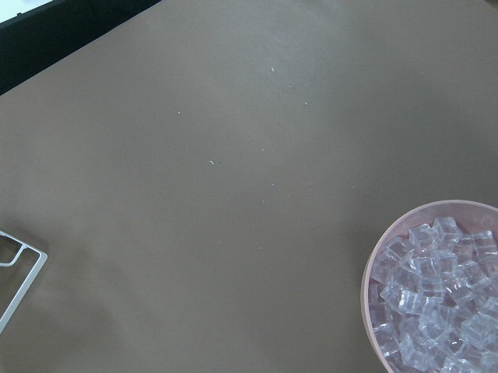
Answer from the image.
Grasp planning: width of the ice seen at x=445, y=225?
2.6 centimeters wide.

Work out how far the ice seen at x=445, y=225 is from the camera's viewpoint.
About 38.1 centimeters from the camera.

